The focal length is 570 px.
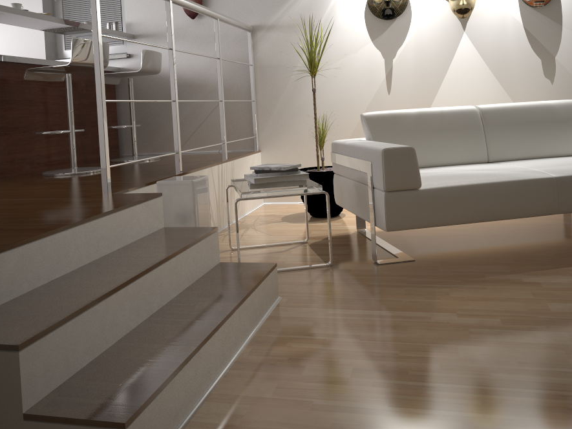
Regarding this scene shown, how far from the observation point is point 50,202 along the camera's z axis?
2.38m

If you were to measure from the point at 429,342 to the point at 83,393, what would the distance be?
1079 millimetres

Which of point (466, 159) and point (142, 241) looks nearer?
point (142, 241)

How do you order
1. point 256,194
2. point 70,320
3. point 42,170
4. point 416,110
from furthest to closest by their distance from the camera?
1. point 42,170
2. point 416,110
3. point 256,194
4. point 70,320

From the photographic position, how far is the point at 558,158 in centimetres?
333

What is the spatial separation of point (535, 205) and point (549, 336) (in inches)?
40.5

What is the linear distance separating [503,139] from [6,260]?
110 inches

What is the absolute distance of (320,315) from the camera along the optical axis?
2.23 metres

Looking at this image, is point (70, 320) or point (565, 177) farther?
point (565, 177)

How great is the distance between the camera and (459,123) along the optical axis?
334cm

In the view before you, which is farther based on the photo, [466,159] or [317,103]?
[317,103]

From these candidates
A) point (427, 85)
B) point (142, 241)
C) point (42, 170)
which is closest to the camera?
point (142, 241)

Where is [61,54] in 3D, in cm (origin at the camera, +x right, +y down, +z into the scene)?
(-213, -150, 517)

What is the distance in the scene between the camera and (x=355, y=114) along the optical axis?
14.7ft

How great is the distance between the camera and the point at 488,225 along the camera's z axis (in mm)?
3543

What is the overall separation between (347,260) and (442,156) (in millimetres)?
896

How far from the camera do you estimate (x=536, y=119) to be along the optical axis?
11.2 ft

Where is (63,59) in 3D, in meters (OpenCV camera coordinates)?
(-2.12, -1.46, 5.20)

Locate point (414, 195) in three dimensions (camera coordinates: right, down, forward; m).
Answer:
(0.60, -0.09, 2.66)

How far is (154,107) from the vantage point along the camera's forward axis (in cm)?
489

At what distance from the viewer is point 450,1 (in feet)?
13.3

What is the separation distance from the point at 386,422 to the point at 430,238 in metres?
1.93

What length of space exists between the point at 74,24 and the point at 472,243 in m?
3.11
